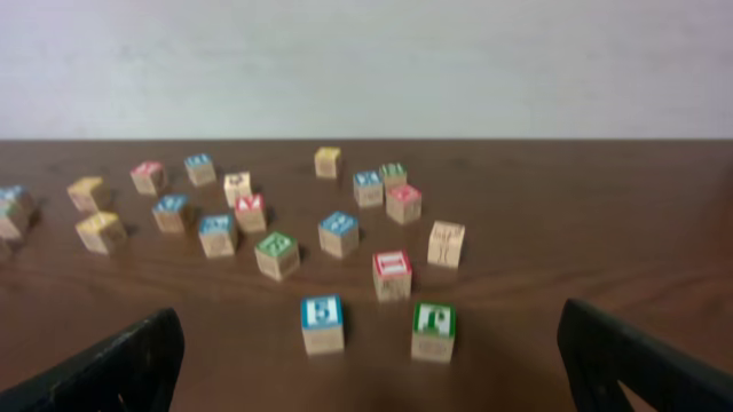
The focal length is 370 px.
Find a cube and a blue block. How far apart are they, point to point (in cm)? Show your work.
Cube: at (433, 324), depth ≈ 26.9 cm
Blue block: at (322, 315), depth ≈ 28.0 cm
Offset in the image plane ≈ 8.2 cm
Depth offset = 28.0 − 26.9 = 1.1 cm
Straight-line distance = √(offset in the image plane² + depth offset²) = √(8.2² + 1.1²) = 8.3 cm
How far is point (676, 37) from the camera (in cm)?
50.0
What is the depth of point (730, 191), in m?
0.46
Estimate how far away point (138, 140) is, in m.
0.64
